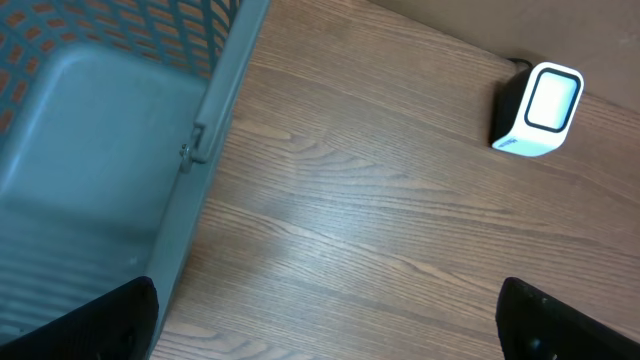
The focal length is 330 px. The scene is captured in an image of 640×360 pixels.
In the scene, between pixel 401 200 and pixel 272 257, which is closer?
pixel 272 257

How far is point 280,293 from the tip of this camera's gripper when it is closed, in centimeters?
37.2

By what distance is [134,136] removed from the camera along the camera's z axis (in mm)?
421

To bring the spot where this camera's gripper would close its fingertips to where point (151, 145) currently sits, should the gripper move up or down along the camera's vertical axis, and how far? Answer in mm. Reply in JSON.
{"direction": "up", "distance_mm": 80}

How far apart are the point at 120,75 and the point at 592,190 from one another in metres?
0.763

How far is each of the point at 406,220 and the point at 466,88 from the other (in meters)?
0.246

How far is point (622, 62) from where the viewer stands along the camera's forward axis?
1.636 feet

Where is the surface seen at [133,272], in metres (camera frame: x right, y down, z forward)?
(-0.233, 0.113, 0.398)

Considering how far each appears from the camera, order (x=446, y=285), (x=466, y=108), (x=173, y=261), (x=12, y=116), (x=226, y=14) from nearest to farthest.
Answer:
(x=173, y=261)
(x=226, y=14)
(x=12, y=116)
(x=446, y=285)
(x=466, y=108)

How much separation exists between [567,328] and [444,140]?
0.484 metres

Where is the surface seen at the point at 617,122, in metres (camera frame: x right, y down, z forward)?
(0.537, -0.107, 0.583)

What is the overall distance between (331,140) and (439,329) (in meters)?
0.322

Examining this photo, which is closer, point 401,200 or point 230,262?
point 230,262

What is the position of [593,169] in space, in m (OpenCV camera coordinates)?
(0.475, -0.020, 0.562)

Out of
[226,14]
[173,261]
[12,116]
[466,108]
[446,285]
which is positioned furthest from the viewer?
[466,108]

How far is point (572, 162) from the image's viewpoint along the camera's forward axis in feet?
1.823

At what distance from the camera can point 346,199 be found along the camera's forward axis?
0.477m

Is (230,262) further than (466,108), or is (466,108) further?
(466,108)

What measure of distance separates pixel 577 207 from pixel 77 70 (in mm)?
786

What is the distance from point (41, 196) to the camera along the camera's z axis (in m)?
0.393

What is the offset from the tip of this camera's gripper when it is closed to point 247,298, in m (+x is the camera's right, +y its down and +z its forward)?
(-0.099, 0.124, 0.340)

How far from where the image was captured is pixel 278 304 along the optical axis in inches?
17.35

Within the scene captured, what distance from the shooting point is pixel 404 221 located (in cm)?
48.8

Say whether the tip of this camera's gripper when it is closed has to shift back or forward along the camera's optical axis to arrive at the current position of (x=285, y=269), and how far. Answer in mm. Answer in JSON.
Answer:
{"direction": "forward", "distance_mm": 353}

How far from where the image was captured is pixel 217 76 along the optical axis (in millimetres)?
183

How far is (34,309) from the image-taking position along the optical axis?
0.372 m

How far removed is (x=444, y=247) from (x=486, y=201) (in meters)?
0.105
